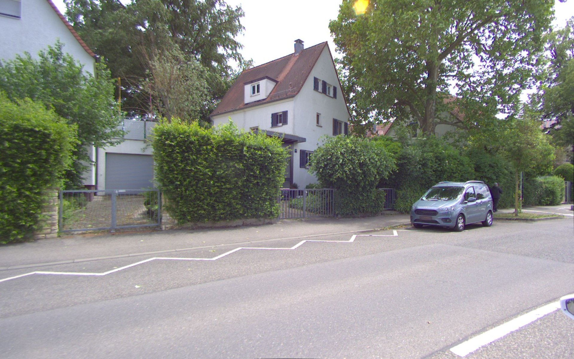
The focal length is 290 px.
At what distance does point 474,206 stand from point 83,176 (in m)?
16.7

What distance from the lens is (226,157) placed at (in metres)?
9.59

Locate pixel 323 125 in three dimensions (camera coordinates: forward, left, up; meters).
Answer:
(22.75, -2.67, 4.16)

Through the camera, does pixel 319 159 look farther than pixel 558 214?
No

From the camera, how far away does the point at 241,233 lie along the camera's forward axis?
356 inches

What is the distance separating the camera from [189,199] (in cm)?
911

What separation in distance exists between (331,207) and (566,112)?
40.2 meters

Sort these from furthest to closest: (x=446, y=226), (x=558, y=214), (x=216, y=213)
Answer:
(x=558, y=214)
(x=446, y=226)
(x=216, y=213)

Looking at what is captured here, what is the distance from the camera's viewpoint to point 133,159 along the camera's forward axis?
17351 millimetres

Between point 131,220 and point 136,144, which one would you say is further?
point 136,144

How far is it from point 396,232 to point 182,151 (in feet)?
23.7

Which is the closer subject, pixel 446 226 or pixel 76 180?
pixel 446 226

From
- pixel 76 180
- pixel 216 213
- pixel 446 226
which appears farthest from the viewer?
pixel 76 180

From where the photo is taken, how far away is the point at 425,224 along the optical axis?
1139 cm

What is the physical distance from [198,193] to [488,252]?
25.8 feet

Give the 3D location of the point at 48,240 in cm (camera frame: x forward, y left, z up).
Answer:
(727, 594, -139)

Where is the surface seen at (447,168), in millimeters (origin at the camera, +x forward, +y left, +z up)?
(15982, -8628, 665)

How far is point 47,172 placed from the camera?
7283mm

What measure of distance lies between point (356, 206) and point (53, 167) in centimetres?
1054

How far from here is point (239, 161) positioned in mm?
9882

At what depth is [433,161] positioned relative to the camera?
15.5 m

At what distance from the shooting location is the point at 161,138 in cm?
856

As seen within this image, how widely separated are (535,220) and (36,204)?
18.4 m
